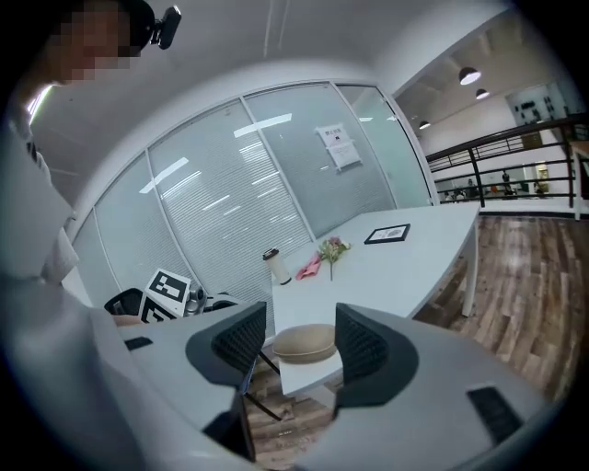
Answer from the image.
the spot at (399, 134) vs the spot at (303, 232), which is further away
Answer: The spot at (399, 134).
So how far away from us is the spot at (313, 315) in this picture? Round it.
Answer: 0.4 metres.
Looking at this photo, what's the depth of the spot at (365, 120)? Round it.
Answer: 1.3 metres.
Measure the spot at (365, 120) to the spot at (307, 246), straight line. Round it.
Answer: 1.7 metres.
Find the depth of the spot at (347, 156). Round it.
Answer: 1.3 metres.
